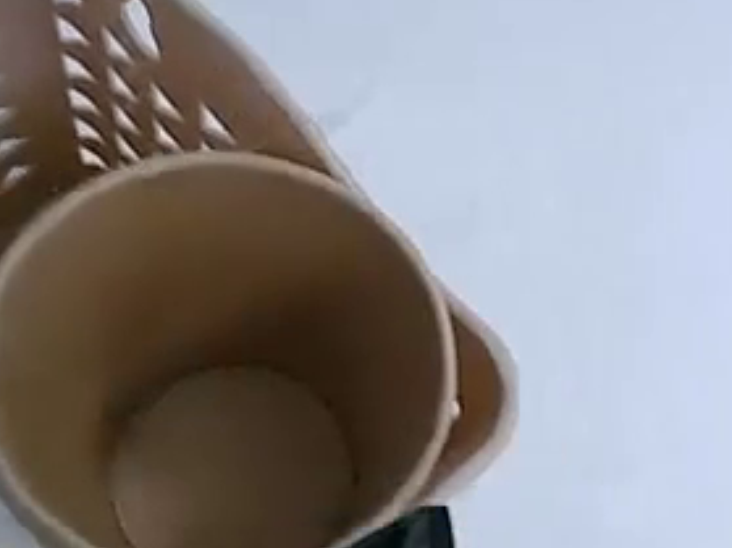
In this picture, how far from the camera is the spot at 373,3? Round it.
40 cm.
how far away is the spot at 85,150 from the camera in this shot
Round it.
33 cm.
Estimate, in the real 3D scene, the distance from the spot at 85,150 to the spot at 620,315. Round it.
17 cm.
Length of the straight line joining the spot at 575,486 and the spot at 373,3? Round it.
17 cm.
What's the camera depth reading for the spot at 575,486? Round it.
35 cm.
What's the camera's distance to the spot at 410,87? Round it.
39 cm.
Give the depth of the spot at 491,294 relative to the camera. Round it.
37 cm.
